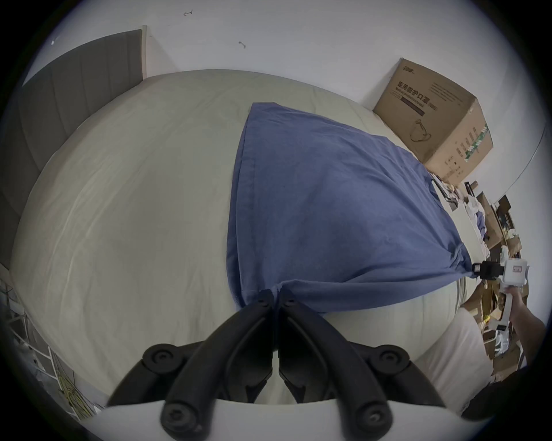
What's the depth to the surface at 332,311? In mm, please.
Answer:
140 millimeters
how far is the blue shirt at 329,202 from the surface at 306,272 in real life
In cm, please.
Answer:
10.1 centimeters
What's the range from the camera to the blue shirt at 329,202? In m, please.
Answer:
0.210 meters
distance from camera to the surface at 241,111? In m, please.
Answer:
0.309 meters
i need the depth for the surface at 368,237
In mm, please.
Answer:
194 millimeters
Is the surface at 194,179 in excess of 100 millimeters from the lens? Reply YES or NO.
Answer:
YES
